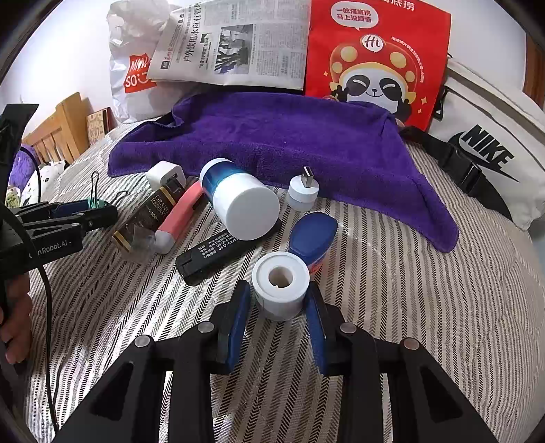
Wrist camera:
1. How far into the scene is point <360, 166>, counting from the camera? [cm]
It's about 15.5 cm away.
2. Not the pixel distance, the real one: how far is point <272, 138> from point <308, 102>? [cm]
Just about 11.5 cm.
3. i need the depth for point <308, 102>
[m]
About 0.302 m from the camera.
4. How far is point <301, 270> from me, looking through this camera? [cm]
That's 10.2 cm.
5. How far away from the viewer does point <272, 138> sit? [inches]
That's 10.0 in.
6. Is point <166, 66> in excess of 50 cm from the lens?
no
